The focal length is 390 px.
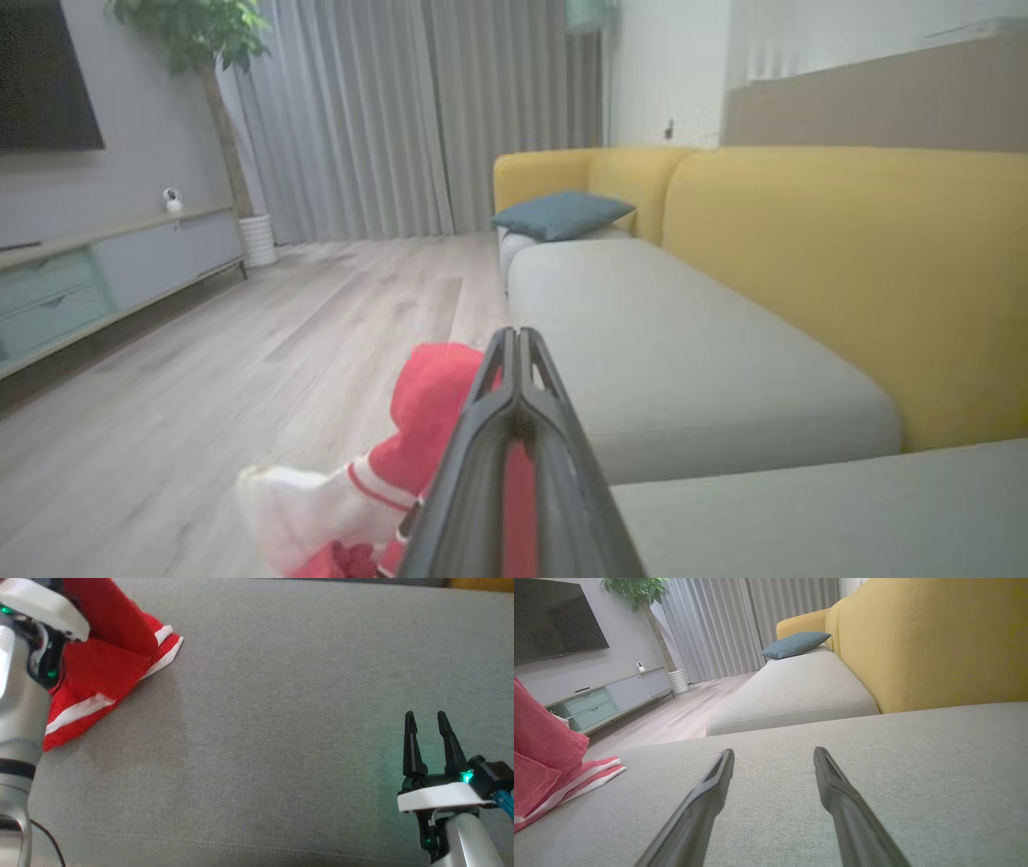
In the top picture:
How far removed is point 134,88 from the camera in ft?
7.236

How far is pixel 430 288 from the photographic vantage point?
2.255 m

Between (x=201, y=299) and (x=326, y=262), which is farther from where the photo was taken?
(x=326, y=262)

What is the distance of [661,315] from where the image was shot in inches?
32.36

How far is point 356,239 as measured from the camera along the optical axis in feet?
12.056

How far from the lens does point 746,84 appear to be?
4.965 ft

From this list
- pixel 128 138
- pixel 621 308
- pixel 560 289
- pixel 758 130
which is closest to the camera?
pixel 621 308

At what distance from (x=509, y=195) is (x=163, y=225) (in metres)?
1.983

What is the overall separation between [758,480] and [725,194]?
2.967 ft

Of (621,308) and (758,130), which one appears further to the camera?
(758,130)

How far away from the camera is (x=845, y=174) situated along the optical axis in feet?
2.418

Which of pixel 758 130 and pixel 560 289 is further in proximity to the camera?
pixel 758 130

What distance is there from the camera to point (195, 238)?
7.168 ft

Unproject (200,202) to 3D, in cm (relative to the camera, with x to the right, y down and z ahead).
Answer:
(-223.3, -73.1, 271.1)

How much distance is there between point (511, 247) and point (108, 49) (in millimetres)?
2583

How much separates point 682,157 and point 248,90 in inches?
142.75

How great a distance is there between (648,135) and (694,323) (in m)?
2.016

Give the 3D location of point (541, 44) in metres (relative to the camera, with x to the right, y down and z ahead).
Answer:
(0.231, -2.176, 3.220)

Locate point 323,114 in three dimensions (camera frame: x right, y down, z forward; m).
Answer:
(-1.644, -1.651, 3.331)

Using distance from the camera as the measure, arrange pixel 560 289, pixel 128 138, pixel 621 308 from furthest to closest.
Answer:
1. pixel 128 138
2. pixel 560 289
3. pixel 621 308

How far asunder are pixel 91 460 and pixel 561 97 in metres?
3.607

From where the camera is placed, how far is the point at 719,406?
1.872 ft

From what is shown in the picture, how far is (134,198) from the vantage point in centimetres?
219.0
